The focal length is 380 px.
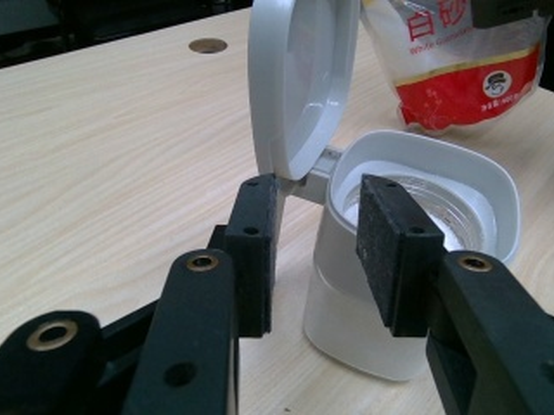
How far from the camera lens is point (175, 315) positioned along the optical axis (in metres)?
0.06

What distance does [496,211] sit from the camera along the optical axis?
6.20 inches

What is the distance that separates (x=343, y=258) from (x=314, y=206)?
0.470 feet

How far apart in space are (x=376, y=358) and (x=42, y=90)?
0.41 m

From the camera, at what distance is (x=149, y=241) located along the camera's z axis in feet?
0.85

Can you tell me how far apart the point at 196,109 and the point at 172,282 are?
0.33m

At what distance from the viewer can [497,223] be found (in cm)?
15.5

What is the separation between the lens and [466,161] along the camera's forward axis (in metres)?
0.17

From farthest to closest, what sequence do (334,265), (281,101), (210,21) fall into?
1. (210,21)
2. (334,265)
3. (281,101)

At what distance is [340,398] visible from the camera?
191 millimetres

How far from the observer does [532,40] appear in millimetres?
275

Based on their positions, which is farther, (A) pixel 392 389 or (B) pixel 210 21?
(B) pixel 210 21

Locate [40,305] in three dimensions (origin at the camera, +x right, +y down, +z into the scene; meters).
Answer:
(-0.138, 0.057, 0.224)

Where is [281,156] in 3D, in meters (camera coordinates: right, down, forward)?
(0.001, -0.016, 0.116)

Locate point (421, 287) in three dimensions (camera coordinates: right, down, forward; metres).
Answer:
(0.032, 0.018, 0.082)

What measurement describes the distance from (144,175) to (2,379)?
26.8 cm

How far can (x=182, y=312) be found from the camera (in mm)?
62

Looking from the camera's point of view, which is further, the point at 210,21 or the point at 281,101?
the point at 210,21

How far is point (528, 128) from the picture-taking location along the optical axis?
0.38m

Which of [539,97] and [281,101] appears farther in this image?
[539,97]

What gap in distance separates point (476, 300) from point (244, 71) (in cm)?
42.2

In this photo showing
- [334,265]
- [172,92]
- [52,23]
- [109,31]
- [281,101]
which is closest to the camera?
[281,101]

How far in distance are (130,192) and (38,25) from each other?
5.007 feet
